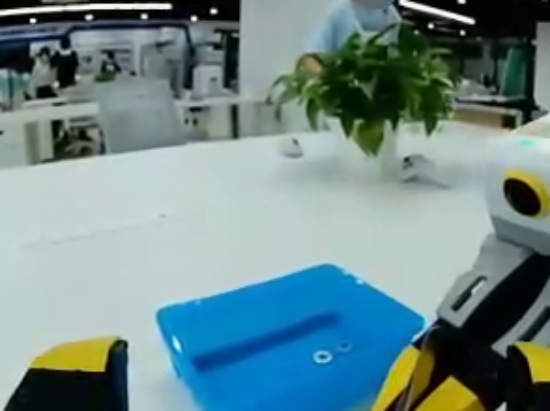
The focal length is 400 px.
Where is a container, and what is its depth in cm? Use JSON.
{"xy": [283, 352], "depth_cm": 29.7}
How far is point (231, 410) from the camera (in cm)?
18.1
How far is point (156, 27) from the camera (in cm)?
478.8
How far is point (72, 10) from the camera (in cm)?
434.0
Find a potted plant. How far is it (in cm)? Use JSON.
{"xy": [373, 90], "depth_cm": 74.9}
